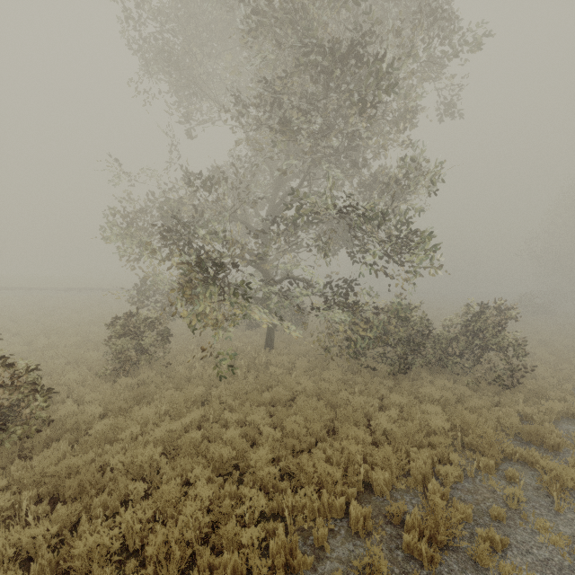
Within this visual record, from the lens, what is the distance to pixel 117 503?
536 cm

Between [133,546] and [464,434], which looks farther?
[464,434]

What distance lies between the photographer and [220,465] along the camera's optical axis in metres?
6.43

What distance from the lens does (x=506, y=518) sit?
18.1 feet

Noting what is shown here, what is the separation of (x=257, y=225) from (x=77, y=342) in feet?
36.7

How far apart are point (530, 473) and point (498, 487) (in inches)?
50.3

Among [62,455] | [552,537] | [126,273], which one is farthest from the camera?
[126,273]

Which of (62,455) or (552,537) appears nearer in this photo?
(552,537)

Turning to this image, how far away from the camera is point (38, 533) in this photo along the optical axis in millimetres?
4387

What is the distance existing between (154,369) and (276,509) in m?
7.73

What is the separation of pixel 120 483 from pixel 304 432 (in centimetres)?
409

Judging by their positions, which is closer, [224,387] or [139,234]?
[224,387]

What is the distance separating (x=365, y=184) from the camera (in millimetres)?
12141

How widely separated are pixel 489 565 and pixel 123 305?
26970 mm

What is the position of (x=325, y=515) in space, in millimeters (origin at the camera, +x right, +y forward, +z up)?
(719, 5410, -4286)

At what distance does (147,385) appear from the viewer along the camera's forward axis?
32.7ft

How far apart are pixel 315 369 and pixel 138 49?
14.8m

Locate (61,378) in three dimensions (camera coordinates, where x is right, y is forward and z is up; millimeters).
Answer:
(-7522, 9570, -3036)

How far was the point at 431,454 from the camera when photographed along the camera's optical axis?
22.6 ft

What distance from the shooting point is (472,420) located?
27.3 feet

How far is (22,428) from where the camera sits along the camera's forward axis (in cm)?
624

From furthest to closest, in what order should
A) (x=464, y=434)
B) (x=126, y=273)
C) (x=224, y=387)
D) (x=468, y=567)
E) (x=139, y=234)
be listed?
(x=126, y=273) → (x=139, y=234) → (x=224, y=387) → (x=464, y=434) → (x=468, y=567)
